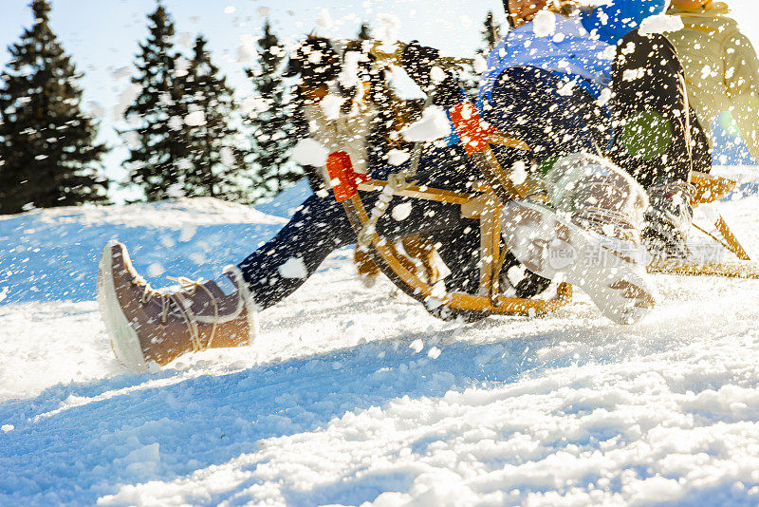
**Question:** Is distance camera to the winter boot near (587, 235) smaller than 330 centimeters? Return a boolean.
**Answer:** True

**Question:** i need the depth for the boot sole near (117, 317)
Measure in cm.
**Answer:** The camera is 142 centimeters from the boot sole near (117, 317).

**Question:** Does point (575, 163) appear closer to the camera than point (736, 55) in this picture? Return a boolean.
**Answer:** True

**Question:** How far are point (401, 145) and the boot sole near (117, 317) from each other, in cm?
**Answer:** Best guess: 71 centimeters.

**Question:** Which object has the greater depth, point (401, 145) or point (136, 339)?
**Answer:** Point (401, 145) is further.

**Question:** the depth at the dark ski pants near (339, 233), in cm?
**Answer:** It's roughly 153 centimeters from the lens.

**Question:** how far apart the dark ski pants near (339, 233) and the winter boot near (587, 235)
Measure in cm.
**Answer:** 51 centimeters or so.

